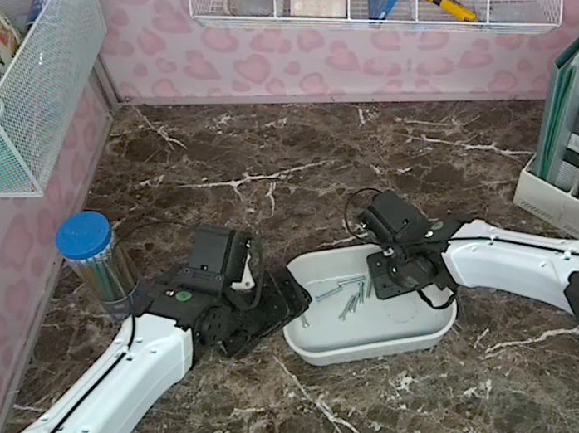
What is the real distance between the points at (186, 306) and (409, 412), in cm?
39.5
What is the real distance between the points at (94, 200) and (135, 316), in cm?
57.4
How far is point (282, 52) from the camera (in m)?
1.192
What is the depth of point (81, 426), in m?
0.466
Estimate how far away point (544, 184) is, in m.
0.992
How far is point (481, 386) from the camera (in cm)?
87.4
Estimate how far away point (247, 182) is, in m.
1.110
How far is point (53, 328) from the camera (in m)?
0.939
